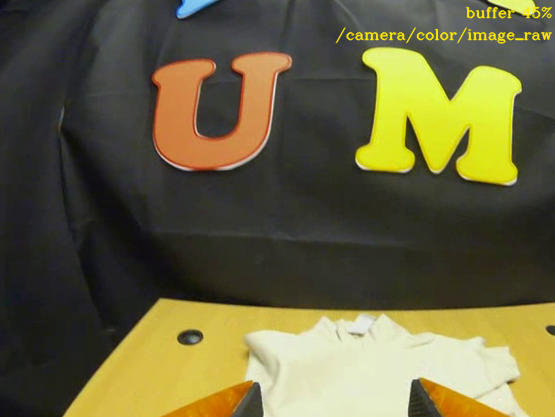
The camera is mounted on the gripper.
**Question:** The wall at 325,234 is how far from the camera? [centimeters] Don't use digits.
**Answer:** fifty-seven centimetres

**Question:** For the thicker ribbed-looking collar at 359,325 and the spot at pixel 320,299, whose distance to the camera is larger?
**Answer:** the spot at pixel 320,299

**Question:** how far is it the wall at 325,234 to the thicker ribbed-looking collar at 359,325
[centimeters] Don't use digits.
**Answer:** twenty-one centimetres

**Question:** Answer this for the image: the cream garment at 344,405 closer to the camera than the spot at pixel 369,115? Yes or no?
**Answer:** yes

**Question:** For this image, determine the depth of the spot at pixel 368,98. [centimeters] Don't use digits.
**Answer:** fifty centimetres

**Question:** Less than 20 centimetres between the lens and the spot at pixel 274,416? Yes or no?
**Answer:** no

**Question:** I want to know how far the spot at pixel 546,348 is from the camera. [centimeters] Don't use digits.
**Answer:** thirty-five centimetres

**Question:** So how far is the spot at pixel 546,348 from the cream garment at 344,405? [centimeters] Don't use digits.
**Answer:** forty-four centimetres

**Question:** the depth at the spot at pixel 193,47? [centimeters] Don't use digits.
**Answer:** fifty-four centimetres

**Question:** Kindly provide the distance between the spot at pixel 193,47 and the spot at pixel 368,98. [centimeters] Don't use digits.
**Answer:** thirty-eight centimetres

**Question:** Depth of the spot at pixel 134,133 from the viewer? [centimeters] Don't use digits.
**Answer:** sixty centimetres

